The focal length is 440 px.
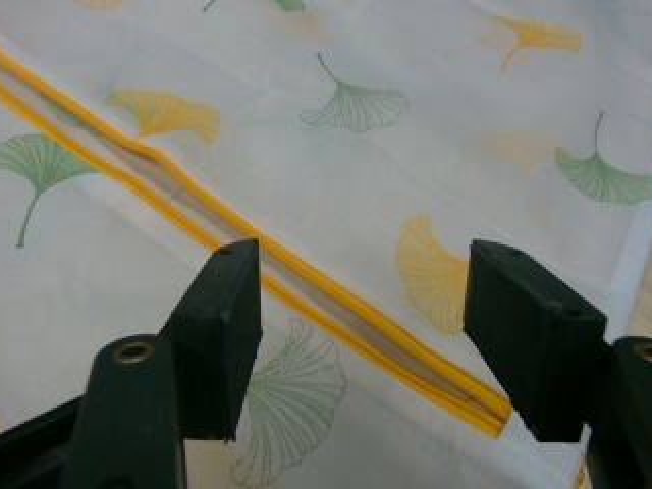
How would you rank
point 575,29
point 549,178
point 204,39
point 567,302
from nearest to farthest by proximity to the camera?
point 567,302, point 549,178, point 204,39, point 575,29

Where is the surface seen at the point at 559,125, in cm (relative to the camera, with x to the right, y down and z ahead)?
(12.1, -6.2, 22.8)

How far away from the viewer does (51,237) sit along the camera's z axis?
16.5cm

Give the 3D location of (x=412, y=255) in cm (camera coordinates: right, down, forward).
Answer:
(3.4, 0.4, 17.6)

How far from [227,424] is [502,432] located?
107mm

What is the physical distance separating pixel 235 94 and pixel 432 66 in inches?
4.28

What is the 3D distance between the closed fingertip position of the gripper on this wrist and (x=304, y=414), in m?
0.057

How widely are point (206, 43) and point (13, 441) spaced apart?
0.218m

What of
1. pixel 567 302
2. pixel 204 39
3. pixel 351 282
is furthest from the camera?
pixel 204 39

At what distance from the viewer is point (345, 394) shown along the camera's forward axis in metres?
0.146

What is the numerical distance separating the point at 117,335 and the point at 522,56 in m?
0.256

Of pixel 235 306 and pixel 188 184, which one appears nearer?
pixel 235 306

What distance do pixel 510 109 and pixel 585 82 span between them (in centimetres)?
5.9

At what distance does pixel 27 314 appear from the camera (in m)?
0.149

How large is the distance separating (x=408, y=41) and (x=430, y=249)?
13.8 centimetres

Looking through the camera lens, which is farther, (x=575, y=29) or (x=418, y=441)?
(x=575, y=29)

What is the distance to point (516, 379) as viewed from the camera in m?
0.081

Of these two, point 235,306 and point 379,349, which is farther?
point 379,349

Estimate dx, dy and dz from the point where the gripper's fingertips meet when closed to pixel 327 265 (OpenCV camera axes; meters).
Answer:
(-0.008, 0.000, 0.057)

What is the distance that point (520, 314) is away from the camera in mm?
80

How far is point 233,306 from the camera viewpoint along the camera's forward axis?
2.98 inches

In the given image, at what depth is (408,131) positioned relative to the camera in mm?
212

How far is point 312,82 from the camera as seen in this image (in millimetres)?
223

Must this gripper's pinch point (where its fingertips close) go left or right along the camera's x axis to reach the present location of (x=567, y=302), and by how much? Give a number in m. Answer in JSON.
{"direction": "right", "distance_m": 0.032}

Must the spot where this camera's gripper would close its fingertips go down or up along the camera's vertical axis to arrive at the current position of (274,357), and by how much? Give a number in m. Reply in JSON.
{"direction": "down", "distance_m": 0.030}

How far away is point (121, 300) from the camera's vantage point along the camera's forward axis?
0.510 ft

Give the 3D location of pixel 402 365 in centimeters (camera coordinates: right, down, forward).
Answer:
(2.6, 4.2, 15.2)
